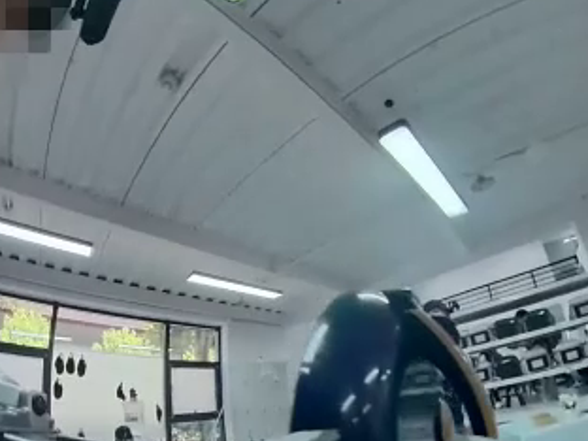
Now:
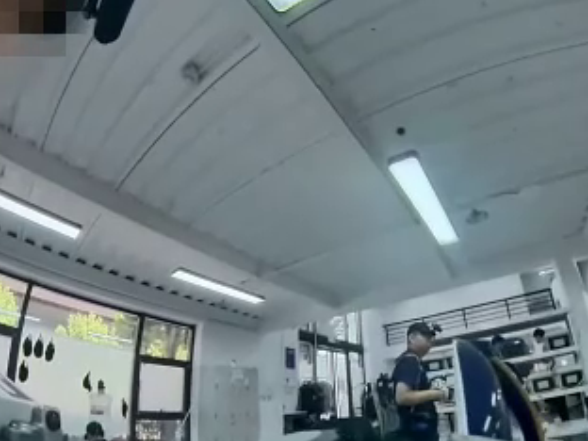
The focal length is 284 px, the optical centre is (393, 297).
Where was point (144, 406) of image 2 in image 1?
[178, 409]
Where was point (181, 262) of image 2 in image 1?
[196, 266]
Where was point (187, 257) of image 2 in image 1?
[201, 260]
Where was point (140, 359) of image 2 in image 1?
[170, 364]
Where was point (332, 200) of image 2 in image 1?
[332, 185]
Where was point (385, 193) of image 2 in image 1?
[383, 170]
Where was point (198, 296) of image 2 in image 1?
[219, 298]
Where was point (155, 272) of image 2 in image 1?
[173, 279]
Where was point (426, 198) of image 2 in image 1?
[427, 171]
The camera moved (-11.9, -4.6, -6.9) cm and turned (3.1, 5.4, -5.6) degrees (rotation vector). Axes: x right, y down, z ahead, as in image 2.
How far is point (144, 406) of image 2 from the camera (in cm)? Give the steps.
In image 1: (178, 409)
Lens distortion: too large to triangulate
Depth by eye ≈ 314.4 cm
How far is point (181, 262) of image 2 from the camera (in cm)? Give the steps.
In image 1: (196, 266)
Lens distortion: too large to triangulate
Depth by eye ≈ 285.0 cm
